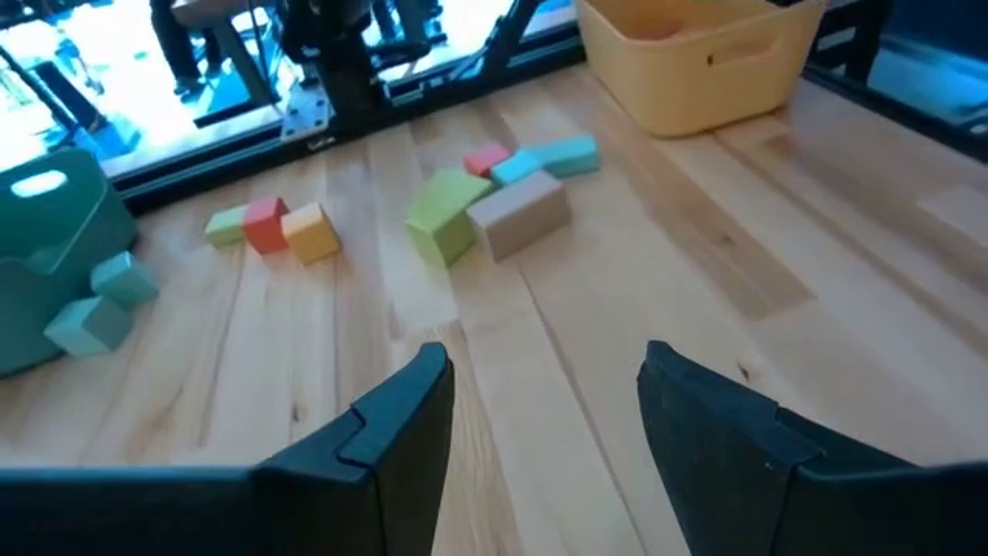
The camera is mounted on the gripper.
the teal block located at x=87, y=331 width: 4.5 centimeters
the beige block located at x=519, y=213 actual length: 6.5 centimeters
width across the beige block located at x=519, y=213: 3.8 centimeters
